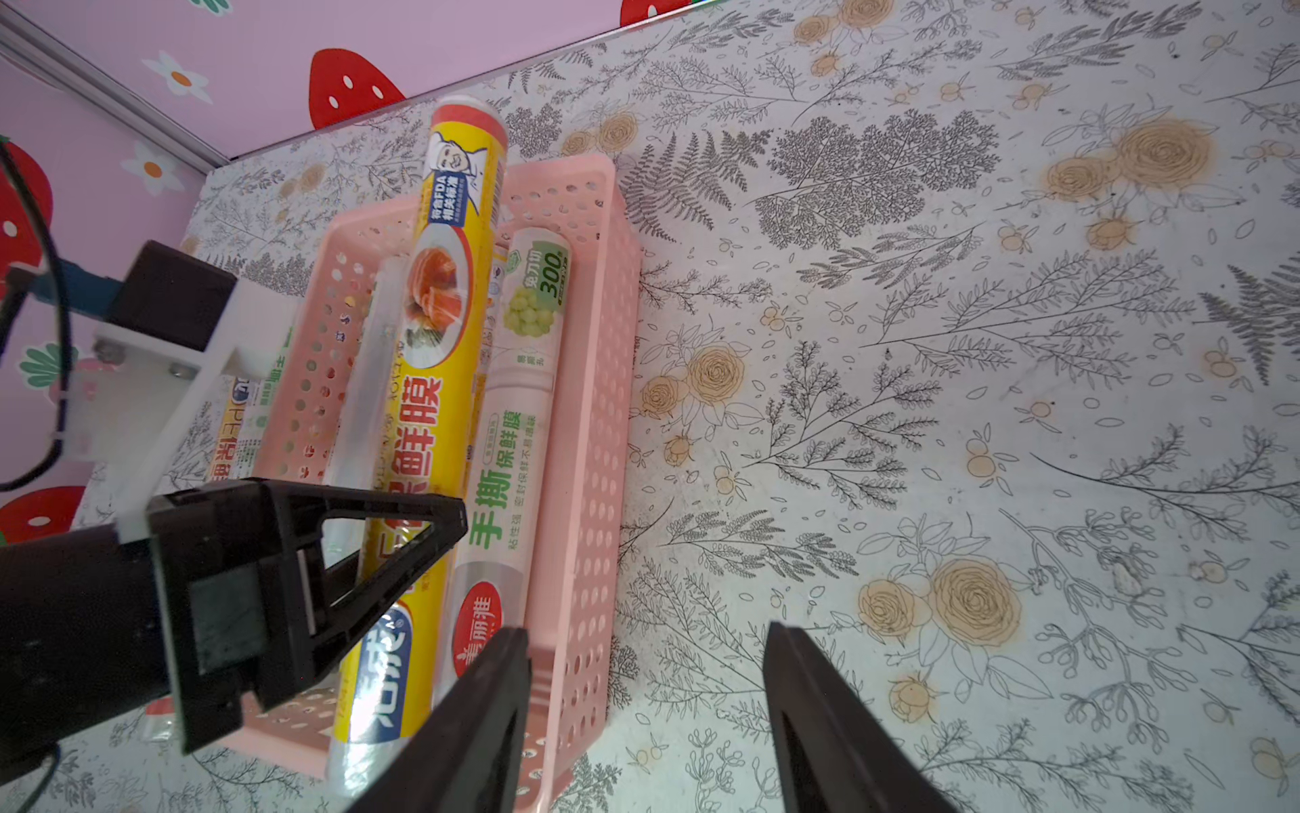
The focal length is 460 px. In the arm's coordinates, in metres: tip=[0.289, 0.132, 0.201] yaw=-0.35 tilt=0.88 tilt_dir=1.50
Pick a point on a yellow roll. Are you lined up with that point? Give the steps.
Yellow roll: pixel (435, 353)
Going straight down, the gripper lands at: (747, 617)
Offset right in the image ≈ -0.135 m
Offset up in the image ≈ 0.118 m
Image right, in the arm's axes = (cos(yaw), sin(yaw)) = (cos(-0.35), sin(-0.35)) = (0.939, -0.343)
Image up, in the arm's axes = (-sin(yaw), cos(yaw)) = (0.343, 0.939)
Move = offset right · image right + offset up · image up = -0.135 · (0.939, -0.343) + 0.118 · (0.343, 0.939) = (-0.086, 0.157) m
Goal = tip + move = (0.289, 0.132) + (-0.086, 0.157) = (0.203, 0.289) m
Length of the move = √((-0.086)² + 0.157²) = 0.179 m
Lined up (within 0.02 m)? 0.179 ≥ 0.02, so no
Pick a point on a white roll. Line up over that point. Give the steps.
White roll: pixel (527, 393)
Going straight down, the gripper lands at: (747, 617)
Offset right in the image ≈ -0.132 m
Offset up in the image ≈ 0.129 m
Image right, in the arm's axes = (cos(yaw), sin(yaw)) = (cos(-0.35), sin(-0.35)) = (0.939, -0.343)
Image up, in the arm's axes = (-sin(yaw), cos(yaw)) = (0.343, 0.939)
Move = offset right · image right + offset up · image up = -0.132 · (0.939, -0.343) + 0.129 · (0.343, 0.939) = (-0.080, 0.166) m
Goal = tip + move = (0.289, 0.132) + (-0.080, 0.166) = (0.209, 0.298) m
Length of the move = √((-0.080)² + 0.166²) = 0.184 m
Lined up to begin with (within 0.02 m)? 0.184 ≥ 0.02, so no
